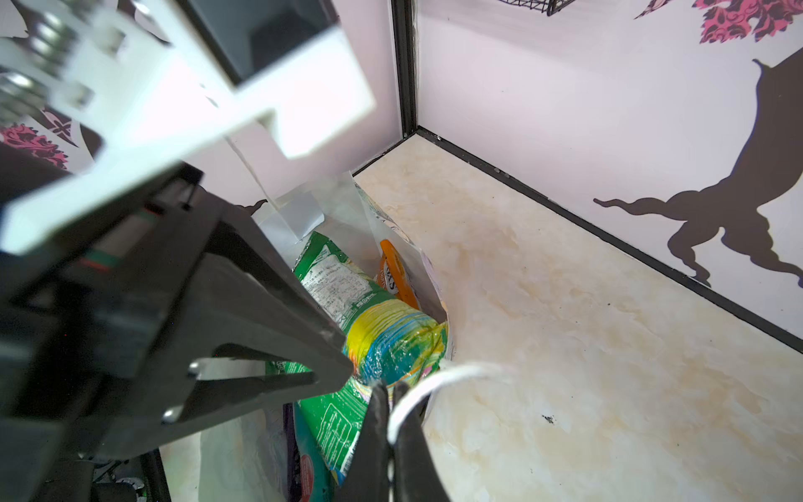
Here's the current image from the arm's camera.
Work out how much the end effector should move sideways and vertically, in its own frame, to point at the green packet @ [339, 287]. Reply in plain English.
Shift 3.8 centimetres left and 4.5 centimetres down.

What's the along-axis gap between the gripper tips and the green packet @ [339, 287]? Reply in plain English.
That'd be 12.1 centimetres.

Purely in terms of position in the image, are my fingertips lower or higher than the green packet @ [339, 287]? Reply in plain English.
The fingertips are lower in the image.

